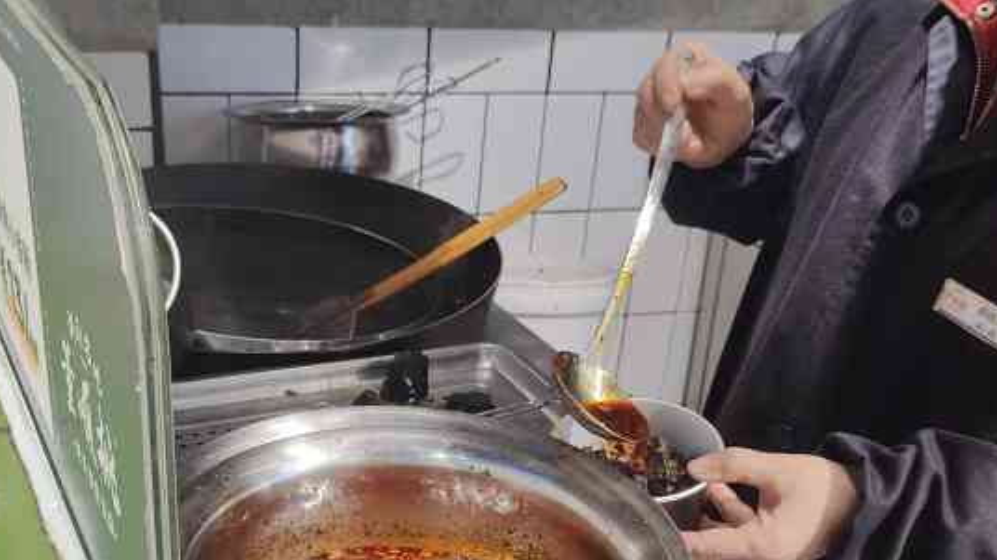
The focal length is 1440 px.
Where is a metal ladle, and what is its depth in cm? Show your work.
Pixel: (590, 369)
Edges: (579, 421), (691, 56)
Size in the image = sqrt((691 - 579)^2 + (421 - 56)^2) = 382 px
Physical size: about 30.6 cm
Depth = focal length * physical size / size in the image = 1440 * 30.6 / 382 = 115.4 cm
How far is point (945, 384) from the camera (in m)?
1.039
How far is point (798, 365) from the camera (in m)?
1.168
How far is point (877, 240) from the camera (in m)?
1.092
